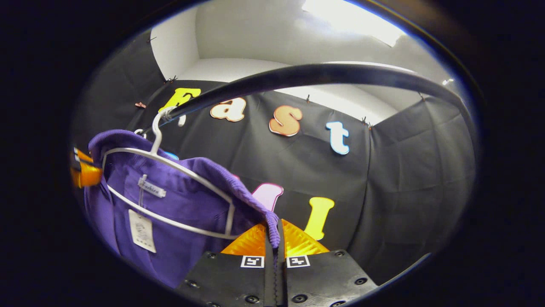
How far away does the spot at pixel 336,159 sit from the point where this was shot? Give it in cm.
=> approx. 83.2 centimetres
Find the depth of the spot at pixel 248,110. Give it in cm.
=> approx. 84.0 centimetres
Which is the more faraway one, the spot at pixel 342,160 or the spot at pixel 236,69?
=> the spot at pixel 236,69
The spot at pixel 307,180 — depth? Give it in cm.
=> approx. 74.2 centimetres
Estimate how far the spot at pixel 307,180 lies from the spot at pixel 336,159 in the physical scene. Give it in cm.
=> approx. 27.3 centimetres
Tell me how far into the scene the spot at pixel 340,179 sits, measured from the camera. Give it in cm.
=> approx. 78.4 centimetres
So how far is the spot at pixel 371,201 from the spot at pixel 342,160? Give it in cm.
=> approx. 40.3 centimetres
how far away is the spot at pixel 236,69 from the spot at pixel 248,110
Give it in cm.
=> approx. 111.0 centimetres
